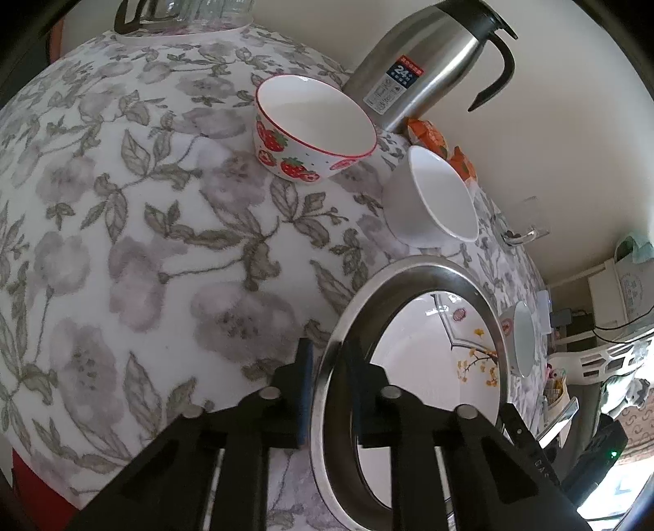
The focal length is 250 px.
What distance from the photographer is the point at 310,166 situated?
0.586 ft

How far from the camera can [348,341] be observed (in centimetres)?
12.1

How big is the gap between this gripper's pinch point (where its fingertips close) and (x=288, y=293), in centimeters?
6.6

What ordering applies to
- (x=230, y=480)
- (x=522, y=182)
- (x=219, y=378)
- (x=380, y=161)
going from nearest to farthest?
(x=230, y=480), (x=219, y=378), (x=380, y=161), (x=522, y=182)

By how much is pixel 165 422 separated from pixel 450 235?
26.9cm

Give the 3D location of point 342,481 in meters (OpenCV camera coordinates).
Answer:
(0.009, 0.112, 0.107)

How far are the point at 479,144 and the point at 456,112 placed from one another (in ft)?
0.287

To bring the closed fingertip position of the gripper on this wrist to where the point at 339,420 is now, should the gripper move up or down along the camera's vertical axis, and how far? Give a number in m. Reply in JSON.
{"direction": "down", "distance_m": 0.040}

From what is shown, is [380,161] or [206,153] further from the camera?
[380,161]

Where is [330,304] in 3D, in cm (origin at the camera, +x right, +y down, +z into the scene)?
(0.4, 1.9, 19.8)

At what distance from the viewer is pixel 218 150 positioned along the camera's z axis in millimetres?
185

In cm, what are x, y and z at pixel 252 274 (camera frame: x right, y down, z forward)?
(-5.3, -0.4, 17.5)

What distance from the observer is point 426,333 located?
0.642ft

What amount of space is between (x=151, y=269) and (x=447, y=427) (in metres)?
0.183

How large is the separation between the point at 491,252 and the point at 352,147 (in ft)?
1.072

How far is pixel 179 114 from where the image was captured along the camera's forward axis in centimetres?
17.4

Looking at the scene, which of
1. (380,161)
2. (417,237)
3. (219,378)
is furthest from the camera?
(380,161)

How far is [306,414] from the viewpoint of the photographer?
7.5cm

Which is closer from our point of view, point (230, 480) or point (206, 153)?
point (230, 480)

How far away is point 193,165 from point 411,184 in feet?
0.626

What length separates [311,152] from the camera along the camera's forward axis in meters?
0.162

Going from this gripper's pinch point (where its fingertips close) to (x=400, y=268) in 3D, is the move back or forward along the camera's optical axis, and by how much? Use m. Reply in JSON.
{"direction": "forward", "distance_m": 0.026}

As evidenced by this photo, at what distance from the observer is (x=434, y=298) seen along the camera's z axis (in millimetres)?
186

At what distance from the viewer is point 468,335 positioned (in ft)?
0.680

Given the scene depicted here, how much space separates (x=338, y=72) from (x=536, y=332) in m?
0.697

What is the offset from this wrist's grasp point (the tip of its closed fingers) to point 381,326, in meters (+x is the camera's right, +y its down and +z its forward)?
(0.033, -0.008, 0.015)

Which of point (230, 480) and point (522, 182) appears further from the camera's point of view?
point (522, 182)
